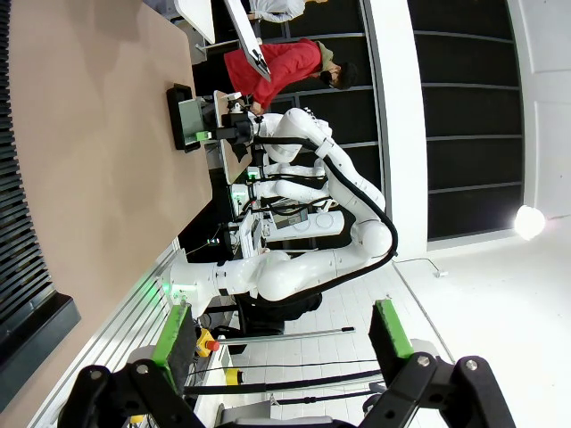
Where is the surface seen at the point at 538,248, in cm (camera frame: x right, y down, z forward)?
(438.4, 50.9, 435.9)

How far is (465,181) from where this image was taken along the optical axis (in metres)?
4.764

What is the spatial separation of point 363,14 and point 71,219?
16.038 ft

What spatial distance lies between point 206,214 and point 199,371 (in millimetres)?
1288

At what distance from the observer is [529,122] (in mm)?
4200

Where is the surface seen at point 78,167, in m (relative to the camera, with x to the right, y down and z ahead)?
(-0.298, -0.074, 0.396)

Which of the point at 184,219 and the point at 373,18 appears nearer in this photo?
the point at 184,219

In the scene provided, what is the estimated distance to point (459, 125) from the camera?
4465 mm

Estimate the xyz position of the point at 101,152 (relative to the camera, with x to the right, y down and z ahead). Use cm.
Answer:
(-29.7, -10.7, 45.9)

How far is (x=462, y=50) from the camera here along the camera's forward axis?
4.067 m

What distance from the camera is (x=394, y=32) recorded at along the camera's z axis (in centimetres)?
385.0

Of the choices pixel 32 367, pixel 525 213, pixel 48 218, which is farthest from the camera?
pixel 525 213

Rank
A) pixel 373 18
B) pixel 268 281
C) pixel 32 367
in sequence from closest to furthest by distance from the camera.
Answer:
pixel 32 367
pixel 268 281
pixel 373 18

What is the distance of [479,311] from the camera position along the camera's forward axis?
342.9 centimetres

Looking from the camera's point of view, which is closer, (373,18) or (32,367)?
(32,367)

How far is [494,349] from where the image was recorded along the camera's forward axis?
2806 mm

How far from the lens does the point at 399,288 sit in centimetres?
427.3

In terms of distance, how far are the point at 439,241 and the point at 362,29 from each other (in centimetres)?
362.4

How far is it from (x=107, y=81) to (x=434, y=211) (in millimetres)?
5278

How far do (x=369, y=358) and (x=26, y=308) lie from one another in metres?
3.533

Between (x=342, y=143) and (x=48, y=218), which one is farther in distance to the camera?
(x=342, y=143)

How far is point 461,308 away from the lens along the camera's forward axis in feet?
11.738

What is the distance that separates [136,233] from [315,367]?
3.134 m
